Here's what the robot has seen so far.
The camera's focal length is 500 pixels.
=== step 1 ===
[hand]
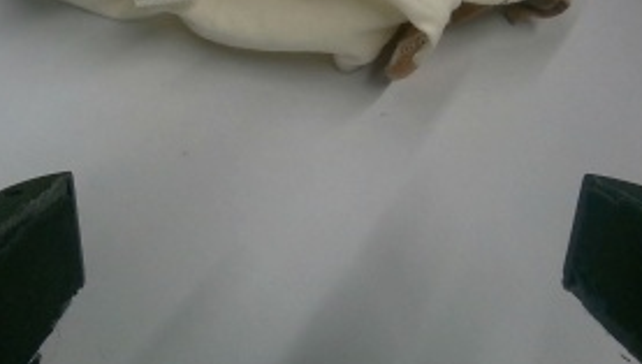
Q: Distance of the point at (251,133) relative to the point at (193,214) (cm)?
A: 3.6
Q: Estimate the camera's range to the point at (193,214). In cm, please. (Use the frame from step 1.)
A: 14.7
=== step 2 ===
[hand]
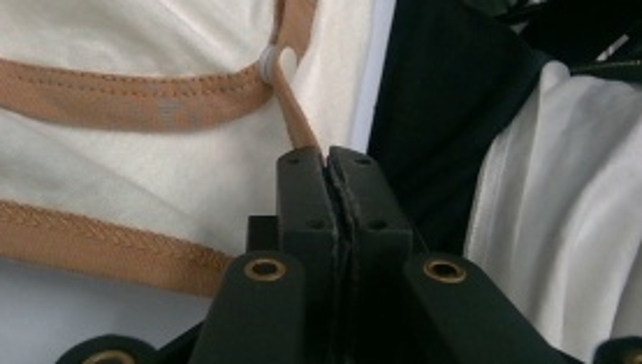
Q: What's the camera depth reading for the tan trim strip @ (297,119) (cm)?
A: 12.1
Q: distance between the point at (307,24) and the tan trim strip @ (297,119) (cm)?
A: 3.8
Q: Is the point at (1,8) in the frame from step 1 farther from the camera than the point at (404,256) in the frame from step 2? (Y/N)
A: Y
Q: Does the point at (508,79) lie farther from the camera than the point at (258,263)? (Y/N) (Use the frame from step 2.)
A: Y
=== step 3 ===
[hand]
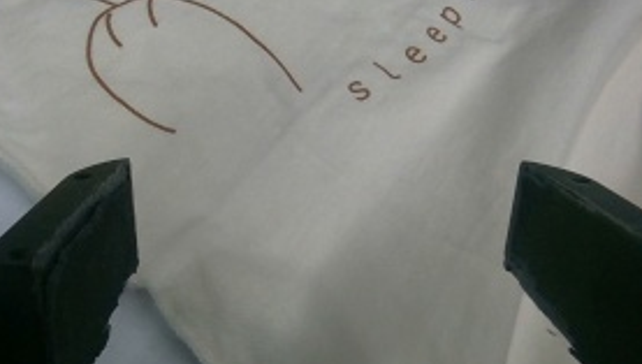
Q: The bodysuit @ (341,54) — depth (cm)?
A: 17.8
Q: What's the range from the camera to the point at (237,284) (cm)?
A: 13.5
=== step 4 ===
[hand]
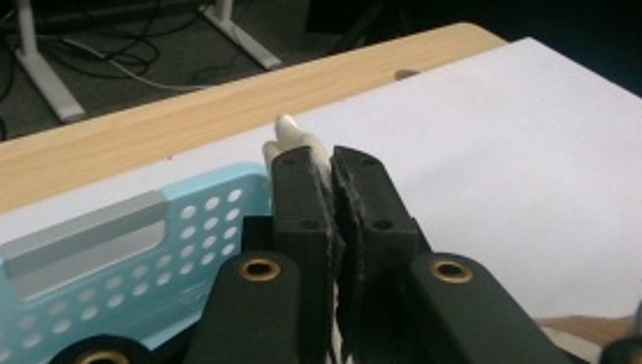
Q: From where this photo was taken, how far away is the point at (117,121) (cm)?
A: 45.1
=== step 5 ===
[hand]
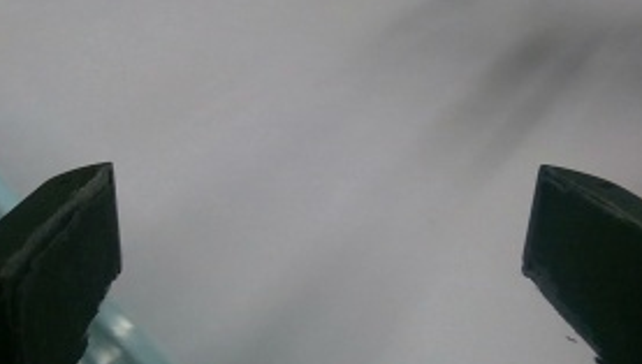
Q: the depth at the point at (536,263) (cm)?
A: 9.4
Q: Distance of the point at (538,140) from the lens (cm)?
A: 30.9
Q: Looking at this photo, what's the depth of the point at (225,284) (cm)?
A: 22.6
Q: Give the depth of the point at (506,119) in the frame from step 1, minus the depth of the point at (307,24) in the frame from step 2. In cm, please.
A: 5.9
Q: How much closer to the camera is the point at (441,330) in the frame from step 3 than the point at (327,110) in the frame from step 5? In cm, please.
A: 15.7
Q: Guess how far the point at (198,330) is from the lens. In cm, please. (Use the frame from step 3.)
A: 12.8
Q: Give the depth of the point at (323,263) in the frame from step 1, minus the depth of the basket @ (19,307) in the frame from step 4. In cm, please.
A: -8.4
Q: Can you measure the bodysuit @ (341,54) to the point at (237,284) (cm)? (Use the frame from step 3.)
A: 8.9
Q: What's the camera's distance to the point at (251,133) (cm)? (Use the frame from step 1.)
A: 16.8
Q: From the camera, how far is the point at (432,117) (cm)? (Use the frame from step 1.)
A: 19.4
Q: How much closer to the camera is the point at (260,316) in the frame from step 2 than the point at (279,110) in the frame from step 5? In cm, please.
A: 22.9
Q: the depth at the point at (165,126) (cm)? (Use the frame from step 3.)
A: 15.2
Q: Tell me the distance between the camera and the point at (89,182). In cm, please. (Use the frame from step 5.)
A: 8.1
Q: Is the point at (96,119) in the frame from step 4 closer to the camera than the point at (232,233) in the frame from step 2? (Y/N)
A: N
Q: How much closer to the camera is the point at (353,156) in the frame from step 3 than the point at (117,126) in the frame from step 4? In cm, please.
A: 28.6
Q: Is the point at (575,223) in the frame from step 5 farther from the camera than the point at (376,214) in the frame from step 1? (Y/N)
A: N
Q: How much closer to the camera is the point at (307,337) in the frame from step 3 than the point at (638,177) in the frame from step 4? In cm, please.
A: 41.1
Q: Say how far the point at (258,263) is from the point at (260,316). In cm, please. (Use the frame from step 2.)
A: 1.2
